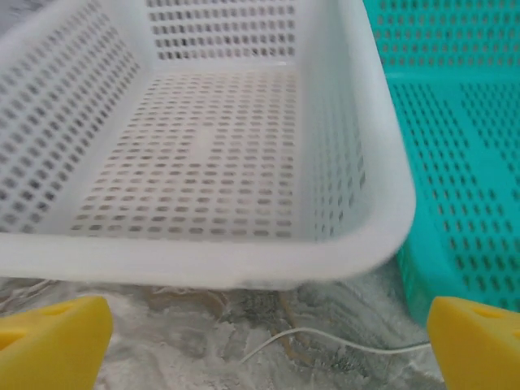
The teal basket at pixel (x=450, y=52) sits 37 cm from the gripper's fingertips.
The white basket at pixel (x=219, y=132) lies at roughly 31 cm from the camera.
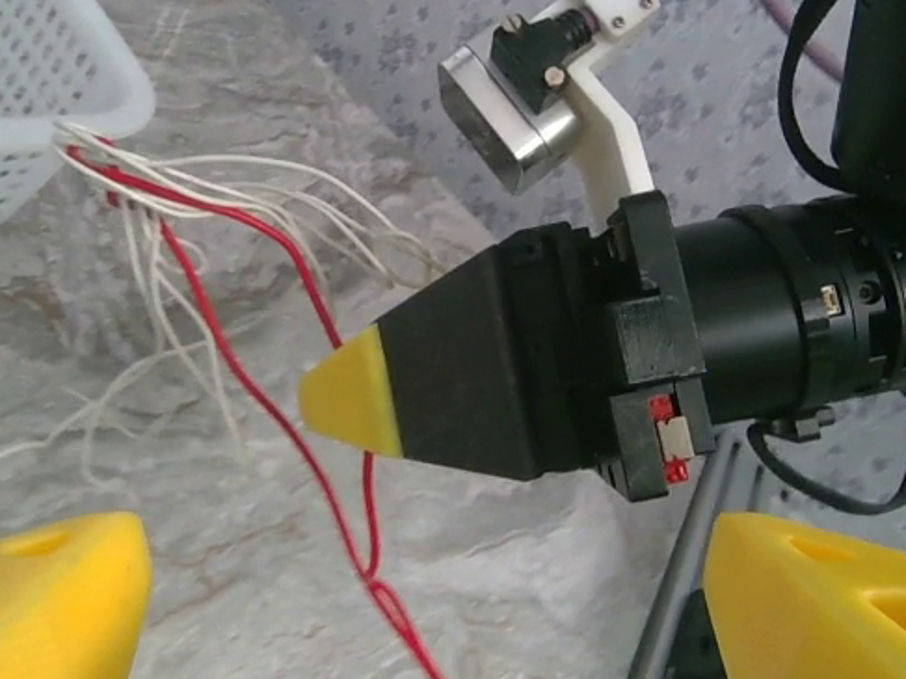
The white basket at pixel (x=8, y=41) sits 38 cm from the gripper's fingertips.
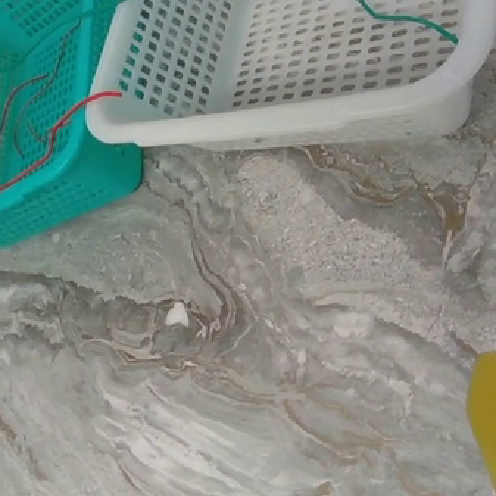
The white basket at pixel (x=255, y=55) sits 40 cm from the gripper's fingertips.
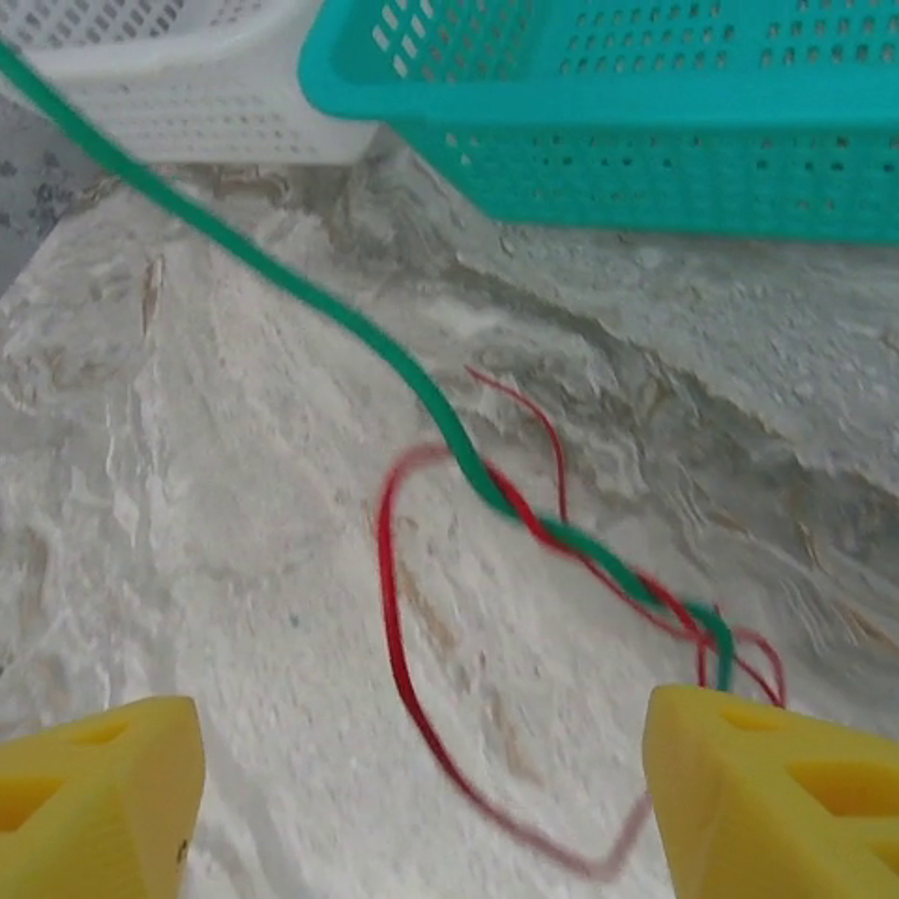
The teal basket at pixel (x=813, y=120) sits 17 cm from the gripper's fingertips.
